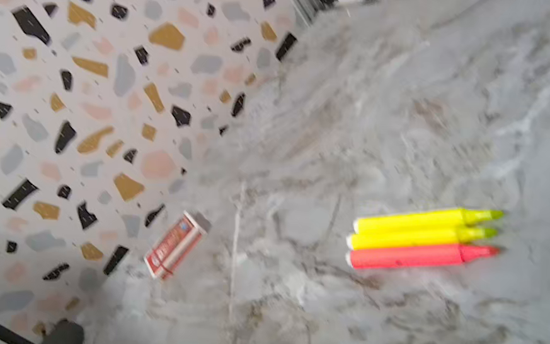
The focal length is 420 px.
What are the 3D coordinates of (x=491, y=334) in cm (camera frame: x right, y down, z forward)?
(14.4, 10.2, 28.9)

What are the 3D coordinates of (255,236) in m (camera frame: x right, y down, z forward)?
(-0.025, 0.073, 0.505)

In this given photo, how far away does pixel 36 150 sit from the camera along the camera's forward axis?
65.0 centimetres

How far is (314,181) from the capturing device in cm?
50.6

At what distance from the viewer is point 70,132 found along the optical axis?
0.67 m

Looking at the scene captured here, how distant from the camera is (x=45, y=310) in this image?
69.2 centimetres

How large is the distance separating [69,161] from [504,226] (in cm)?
62.0

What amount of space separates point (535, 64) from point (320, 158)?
0.23 metres

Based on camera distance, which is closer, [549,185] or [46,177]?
[549,185]

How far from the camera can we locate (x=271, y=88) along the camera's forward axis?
0.73m

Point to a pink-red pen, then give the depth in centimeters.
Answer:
[412,257], 34.7 centimeters

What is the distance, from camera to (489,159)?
37.9 centimetres

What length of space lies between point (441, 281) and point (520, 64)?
0.23 m

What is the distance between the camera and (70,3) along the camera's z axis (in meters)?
0.65

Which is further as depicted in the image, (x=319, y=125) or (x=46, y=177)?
(x=46, y=177)

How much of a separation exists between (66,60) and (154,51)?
142mm

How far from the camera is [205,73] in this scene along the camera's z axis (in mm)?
776

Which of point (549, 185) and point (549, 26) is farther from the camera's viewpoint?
point (549, 26)
